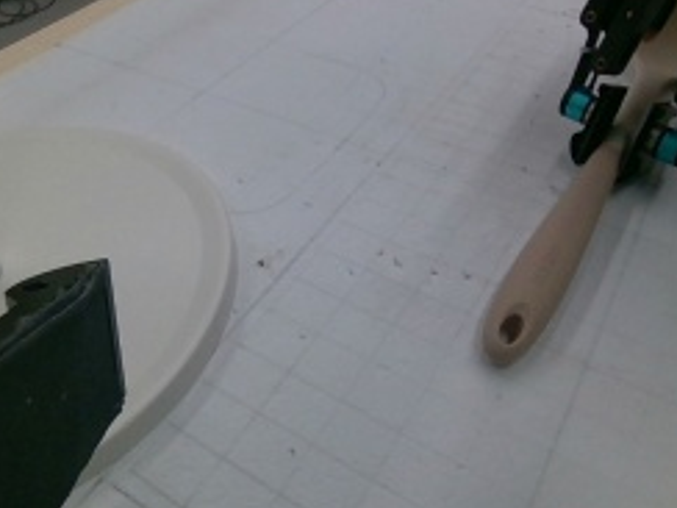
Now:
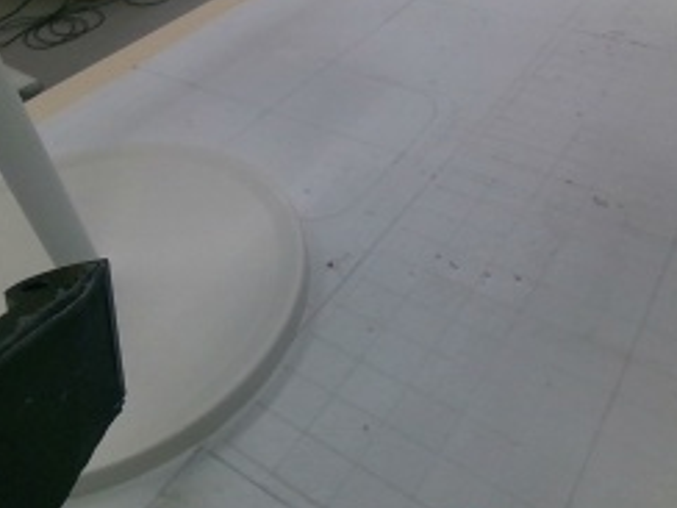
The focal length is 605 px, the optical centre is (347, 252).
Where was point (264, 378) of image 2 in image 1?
[180, 396]
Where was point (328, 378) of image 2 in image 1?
[253, 394]
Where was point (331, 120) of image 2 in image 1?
[270, 103]
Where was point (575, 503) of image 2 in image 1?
out of view
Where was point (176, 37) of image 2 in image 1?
[106, 12]
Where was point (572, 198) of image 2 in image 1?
[528, 187]
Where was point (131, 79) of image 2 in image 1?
[53, 57]
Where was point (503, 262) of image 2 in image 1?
[452, 258]
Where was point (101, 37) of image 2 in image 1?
[52, 18]
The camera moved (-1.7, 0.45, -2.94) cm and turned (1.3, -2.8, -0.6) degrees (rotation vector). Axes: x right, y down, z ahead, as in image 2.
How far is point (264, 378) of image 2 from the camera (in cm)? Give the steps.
In image 1: (180, 396)
Lens distortion: small
Without the rotation = (180, 396) rotated by (-1.3, 2.8, 0.6) degrees = (209, 407)
Shift in x = 209 − 264 = -55 px
Pixels from centre = 209 − 347 = -138 px
Depth = (focal length × move right − pixels from centre × move ahead) ÷ shift = (605 × (-1.7) − (-138) × (-2.94)) ÷ (-55) = (-1028.5 − 405.72) ÷ (-55) = -1434.22 ÷ (-55) = 26.1 cm
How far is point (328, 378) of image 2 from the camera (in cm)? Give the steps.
In image 1: (253, 394)
Lens distortion: small
Without the rotation = (253, 394) rotated by (-1.3, 2.8, 0.6) degrees = (281, 407)
Shift in x = 281 − 328 = -47 px
Pixels from centre = 281 − 347 = -66 px
Depth = (focal length × move right − pixels from centre × move ahead) ÷ shift = (605 × (-1.7) − (-66) × (-2.94)) ÷ (-47) = (-1028.5 − 194.04) ÷ (-47) = -1222.54 ÷ (-47) = 26.0 cm
